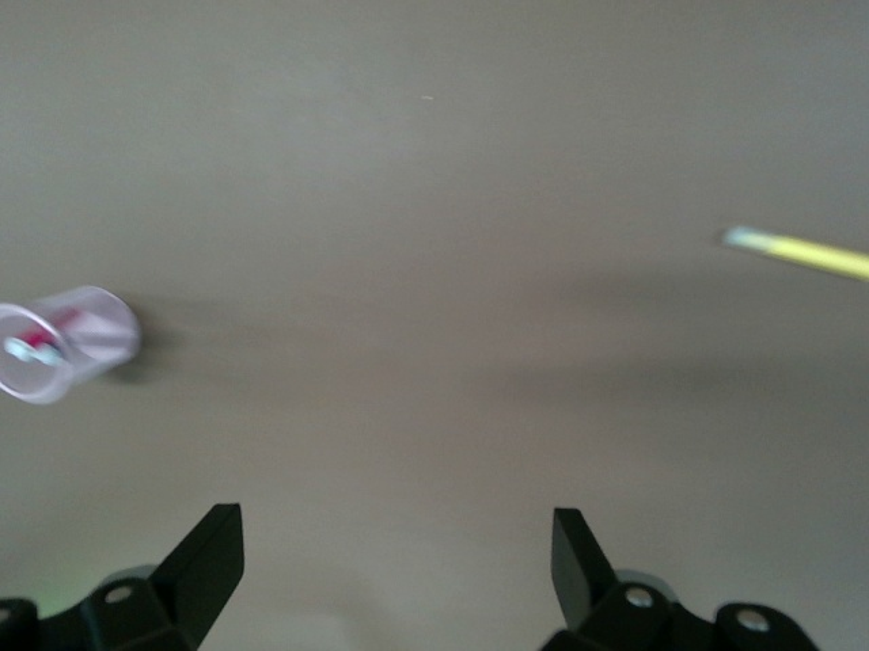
Point to a yellow pen.
(803, 251)
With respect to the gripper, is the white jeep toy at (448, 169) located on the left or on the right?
Can't see any white jeep toy.
